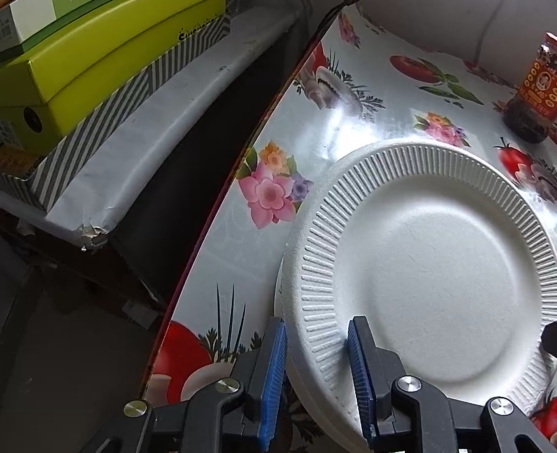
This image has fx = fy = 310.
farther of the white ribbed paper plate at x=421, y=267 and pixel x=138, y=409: white ribbed paper plate at x=421, y=267
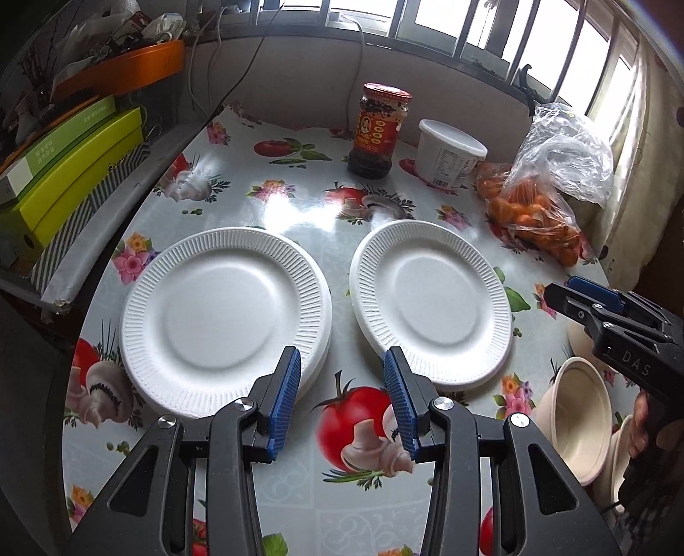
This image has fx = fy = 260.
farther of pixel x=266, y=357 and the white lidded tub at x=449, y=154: white lidded tub at x=449, y=154
